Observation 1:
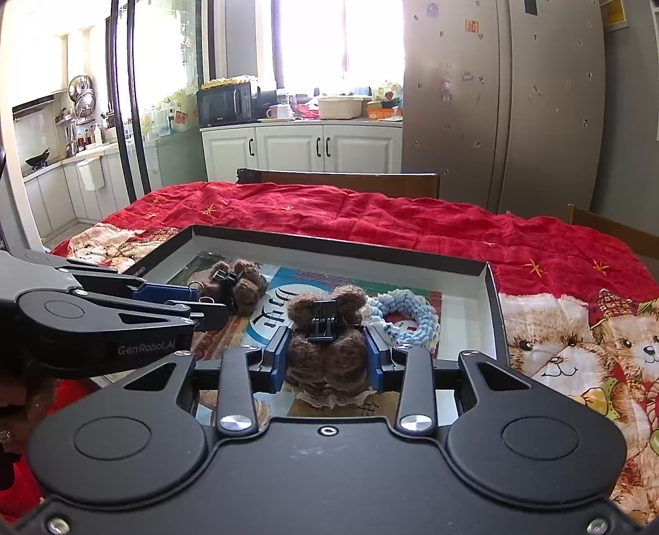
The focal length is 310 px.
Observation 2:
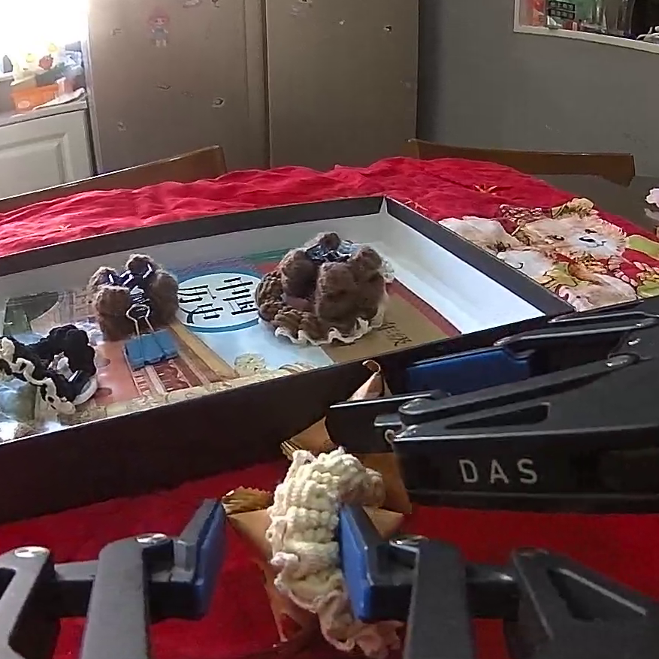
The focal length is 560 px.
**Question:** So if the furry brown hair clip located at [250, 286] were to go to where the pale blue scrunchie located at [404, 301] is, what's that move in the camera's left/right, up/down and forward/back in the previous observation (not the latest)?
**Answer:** 0.122m to the right / 0.011m down / 0.006m back

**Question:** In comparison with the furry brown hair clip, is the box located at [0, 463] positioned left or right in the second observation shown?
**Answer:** left

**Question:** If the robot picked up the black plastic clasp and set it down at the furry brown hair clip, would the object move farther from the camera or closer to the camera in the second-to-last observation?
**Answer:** farther

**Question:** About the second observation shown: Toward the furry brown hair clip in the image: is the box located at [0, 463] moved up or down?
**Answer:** up

